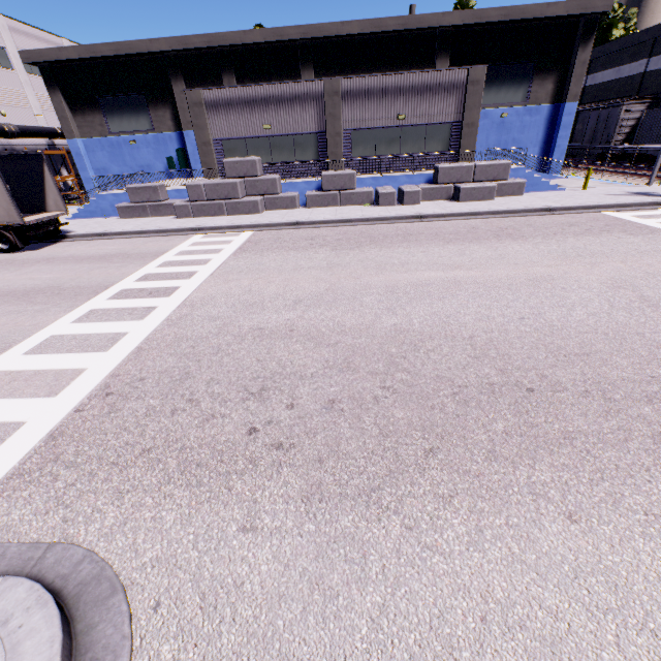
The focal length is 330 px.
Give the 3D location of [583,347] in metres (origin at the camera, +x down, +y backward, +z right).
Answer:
(0.31, -5.93, 4.53)

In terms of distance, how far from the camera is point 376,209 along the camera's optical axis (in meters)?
18.0

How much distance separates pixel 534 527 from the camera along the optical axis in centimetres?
329

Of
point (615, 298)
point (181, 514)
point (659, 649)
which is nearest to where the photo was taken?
point (659, 649)

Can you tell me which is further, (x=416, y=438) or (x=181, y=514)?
(x=416, y=438)

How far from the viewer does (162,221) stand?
61.1 feet

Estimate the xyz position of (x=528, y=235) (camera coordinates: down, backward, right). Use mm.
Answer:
(-3570, -12484, 7471)

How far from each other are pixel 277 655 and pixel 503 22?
1334 inches

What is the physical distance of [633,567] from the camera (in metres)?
2.94

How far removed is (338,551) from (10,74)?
46.7 meters

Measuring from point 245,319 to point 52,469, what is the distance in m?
4.33

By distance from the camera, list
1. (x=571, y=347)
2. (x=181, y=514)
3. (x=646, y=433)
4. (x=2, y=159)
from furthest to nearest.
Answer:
(x=2, y=159) > (x=571, y=347) > (x=646, y=433) > (x=181, y=514)

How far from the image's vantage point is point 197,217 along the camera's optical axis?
750 inches

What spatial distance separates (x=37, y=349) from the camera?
7078 mm

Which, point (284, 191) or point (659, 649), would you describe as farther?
point (284, 191)

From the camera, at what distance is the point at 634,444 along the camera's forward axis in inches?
160

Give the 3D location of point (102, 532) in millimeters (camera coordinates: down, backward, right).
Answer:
(2142, -3506, -2416)

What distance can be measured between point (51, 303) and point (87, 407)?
20.0ft

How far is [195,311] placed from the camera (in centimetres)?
830

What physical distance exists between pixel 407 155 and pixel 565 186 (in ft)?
37.0

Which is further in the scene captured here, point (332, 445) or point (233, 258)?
point (233, 258)

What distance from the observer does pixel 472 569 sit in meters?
3.00

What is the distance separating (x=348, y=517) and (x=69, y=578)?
266 centimetres
